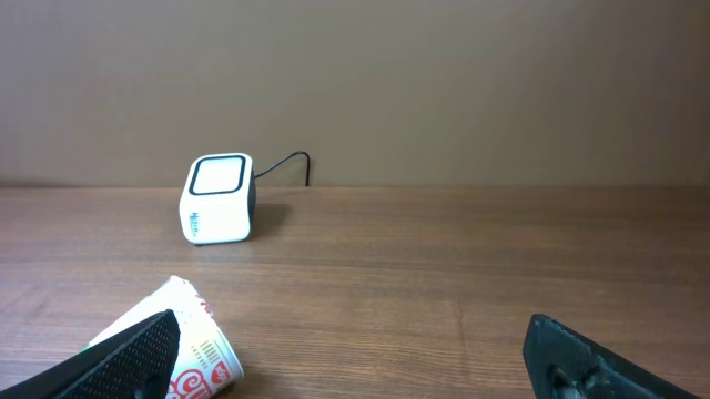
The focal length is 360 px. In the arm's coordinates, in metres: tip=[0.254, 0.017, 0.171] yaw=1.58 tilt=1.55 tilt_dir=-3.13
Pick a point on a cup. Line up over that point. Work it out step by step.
Cup: at (208, 367)
Spot straight below the gripper: below the picture
Error right in the picture ~ -0.101 m
Error up in the picture ~ 0.096 m
Picture right, in the arm's axes = (cos(yaw), sin(yaw)) = (cos(1.58), sin(1.58)) = (-0.009, 1.000)
Picture up, in the arm's axes = (-sin(yaw), cos(yaw)) = (-1.000, -0.009)
Move = error right * picture right + error up * picture up = -0.101 * (-0.009, 1.000) + 0.096 * (-1.000, -0.009) = (-0.095, -0.102) m
Goal = tip + move = (0.254, 0.017) + (-0.095, -0.102) = (0.159, -0.085) m
Length of the move = sqrt((-0.095)**2 + (-0.102)**2) = 0.139 m
Lined up already (within 0.02 m)? 0.139 >= 0.02, so no
